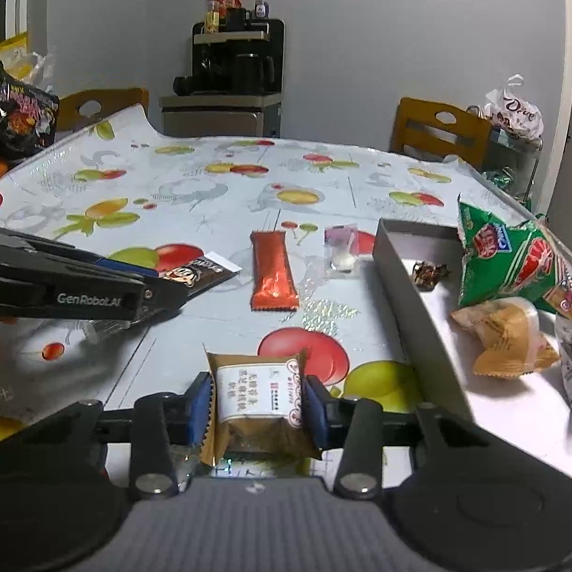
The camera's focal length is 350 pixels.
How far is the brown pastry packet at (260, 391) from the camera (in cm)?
14.2
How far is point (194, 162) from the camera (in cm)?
56.8
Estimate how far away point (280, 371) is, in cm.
13.8
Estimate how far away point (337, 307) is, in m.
0.251
